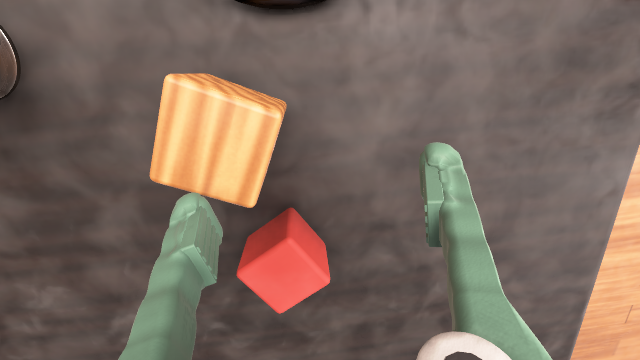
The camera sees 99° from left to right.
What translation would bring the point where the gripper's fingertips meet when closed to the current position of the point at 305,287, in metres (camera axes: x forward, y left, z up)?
(0.061, 0.007, -0.071)

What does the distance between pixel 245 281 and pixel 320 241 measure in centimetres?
6.9

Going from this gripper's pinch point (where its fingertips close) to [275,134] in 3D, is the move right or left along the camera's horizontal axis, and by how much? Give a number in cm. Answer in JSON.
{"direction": "left", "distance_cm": 2.1}

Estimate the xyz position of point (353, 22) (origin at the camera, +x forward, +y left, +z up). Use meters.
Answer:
(0.181, -0.022, 0.104)

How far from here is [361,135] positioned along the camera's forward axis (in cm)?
20.9

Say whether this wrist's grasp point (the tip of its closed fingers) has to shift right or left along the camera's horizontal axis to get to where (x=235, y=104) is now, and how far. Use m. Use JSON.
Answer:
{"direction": "left", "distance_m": 0.040}

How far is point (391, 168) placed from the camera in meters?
0.221

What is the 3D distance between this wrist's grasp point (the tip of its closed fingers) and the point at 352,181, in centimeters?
9.2

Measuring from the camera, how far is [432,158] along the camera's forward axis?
112mm

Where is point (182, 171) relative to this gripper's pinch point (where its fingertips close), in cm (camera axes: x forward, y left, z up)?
(1.3, 7.2, 1.1)

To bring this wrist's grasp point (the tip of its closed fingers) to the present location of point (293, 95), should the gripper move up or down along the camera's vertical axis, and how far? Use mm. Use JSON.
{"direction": "up", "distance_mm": 67}

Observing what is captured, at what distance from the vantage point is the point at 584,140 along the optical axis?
0.734ft

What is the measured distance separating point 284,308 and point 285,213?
7.0 cm

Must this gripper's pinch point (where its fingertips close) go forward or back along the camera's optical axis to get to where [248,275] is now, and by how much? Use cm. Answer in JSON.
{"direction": "forward", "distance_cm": 5.4}

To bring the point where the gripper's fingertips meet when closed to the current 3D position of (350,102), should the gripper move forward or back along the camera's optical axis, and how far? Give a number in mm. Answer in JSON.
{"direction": "forward", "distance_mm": 64}

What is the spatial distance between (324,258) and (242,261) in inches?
2.44

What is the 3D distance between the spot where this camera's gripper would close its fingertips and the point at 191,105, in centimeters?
7.5

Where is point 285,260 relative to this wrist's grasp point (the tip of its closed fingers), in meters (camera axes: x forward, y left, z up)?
(0.051, 0.020, -0.049)

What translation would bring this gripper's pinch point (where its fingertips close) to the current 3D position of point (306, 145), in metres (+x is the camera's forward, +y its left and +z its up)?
(0.074, 0.007, 0.033)

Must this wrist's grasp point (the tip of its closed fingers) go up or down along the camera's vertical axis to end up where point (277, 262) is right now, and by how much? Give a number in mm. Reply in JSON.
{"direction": "down", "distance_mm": 50}
